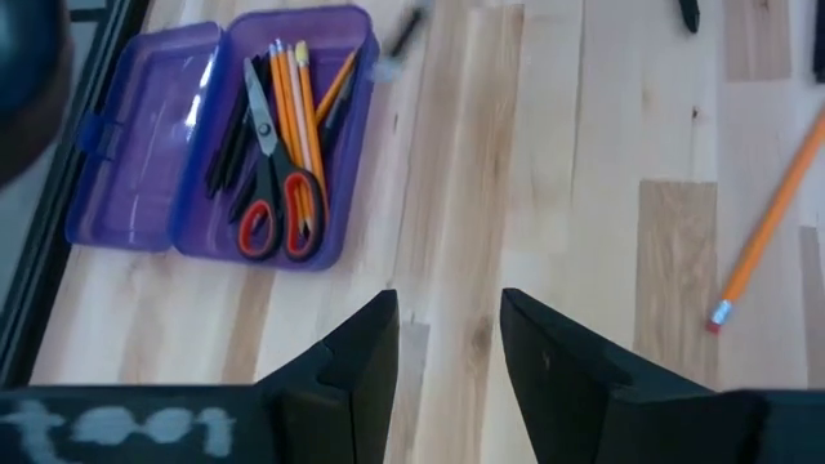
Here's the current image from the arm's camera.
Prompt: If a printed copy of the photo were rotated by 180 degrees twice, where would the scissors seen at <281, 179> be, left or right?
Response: left

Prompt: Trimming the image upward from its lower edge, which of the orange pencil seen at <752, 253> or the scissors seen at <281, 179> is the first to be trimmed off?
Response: the orange pencil

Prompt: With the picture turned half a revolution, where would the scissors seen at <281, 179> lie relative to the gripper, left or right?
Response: right

